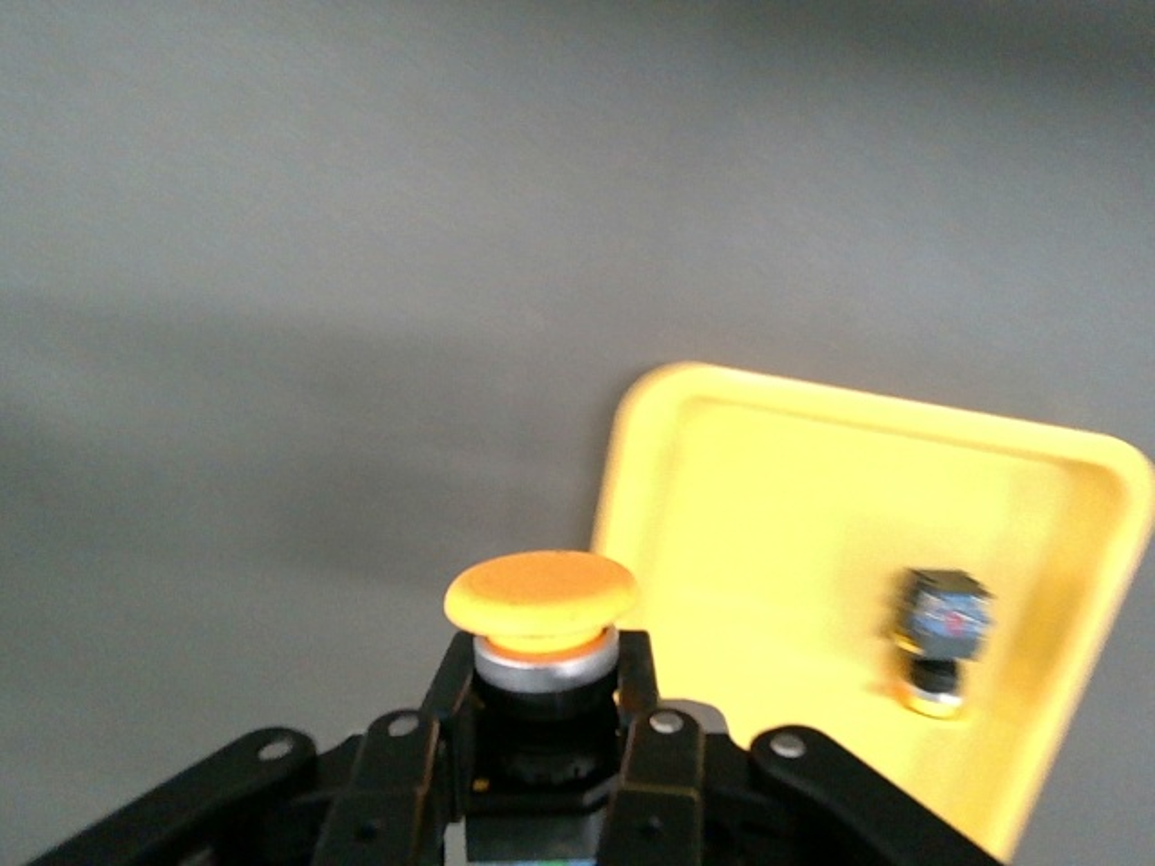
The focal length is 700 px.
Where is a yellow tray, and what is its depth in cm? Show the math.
Position in the image: (771, 506)
Endpoints: (610, 454), (1092, 663)
Size in pixels = √((1092 - 610)² + (663 - 454)²) = 525 px
Physical size ≈ 28.0 cm
Distance from the camera = focal length · physical size / size in pixels = 700 · 28.0 / 525 = 37.3 cm
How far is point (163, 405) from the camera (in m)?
0.389
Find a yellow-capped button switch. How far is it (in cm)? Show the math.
Position in the image: (538, 603)
Endpoints: (444, 604), (632, 604)
Size in pixels = 632 - 444 = 188 px
Physical size ≈ 3.8 cm
Distance from the camera = focal length · physical size / size in pixels = 700 · 3.8 / 188 = 14.1 cm
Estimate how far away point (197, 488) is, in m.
0.402
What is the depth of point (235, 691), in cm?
44.0
